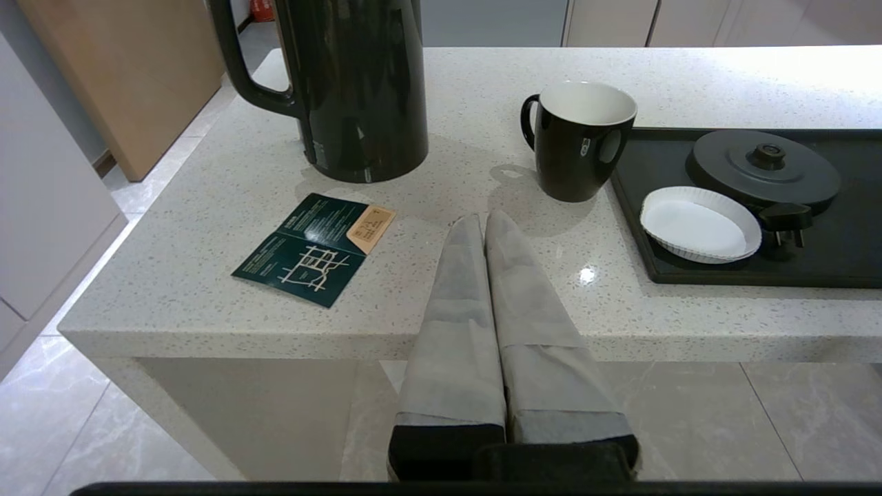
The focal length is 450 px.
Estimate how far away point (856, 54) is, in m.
0.729
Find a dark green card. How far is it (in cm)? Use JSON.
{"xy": [311, 255], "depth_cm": 40.4}
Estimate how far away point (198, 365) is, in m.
0.449
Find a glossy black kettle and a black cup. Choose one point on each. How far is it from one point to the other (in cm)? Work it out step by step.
Glossy black kettle: at (353, 97), depth ~ 42.8 cm
Black cup: at (586, 112), depth ~ 45.3 cm
Difference across the image ~ 23.2 cm
Depth difference = 45.3 - 42.8 = 2.5 cm
Straight-line distance = sqrt(difference across the image**2 + depth difference**2) = sqrt(23.2**2 + 2.5**2) = 23.3 cm
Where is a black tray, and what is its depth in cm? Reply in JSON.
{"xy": [837, 262], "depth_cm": 39.6}
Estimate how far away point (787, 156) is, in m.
0.482
